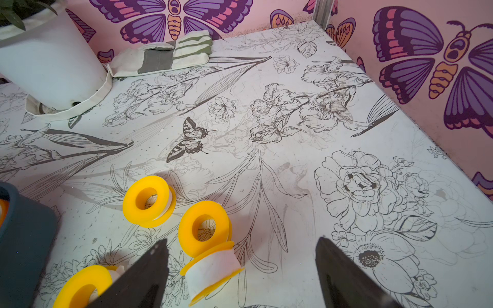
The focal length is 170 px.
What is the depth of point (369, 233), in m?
0.202
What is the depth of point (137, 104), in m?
0.352
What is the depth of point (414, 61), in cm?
30.8
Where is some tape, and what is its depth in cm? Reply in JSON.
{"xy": [95, 277], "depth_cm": 18.0}
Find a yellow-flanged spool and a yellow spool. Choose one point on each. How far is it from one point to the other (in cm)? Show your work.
Yellow-flanged spool: pixel (151, 217), depth ≈ 20.7 cm
Yellow spool: pixel (206, 210), depth ≈ 20.7 cm
Offset in the image plane ≈ 6.6 cm
Depth offset = 20.7 − 20.7 = 0.0 cm
Distance = √(offset in the image plane² + depth offset²) = √(6.6² + 0.0²) = 6.6 cm
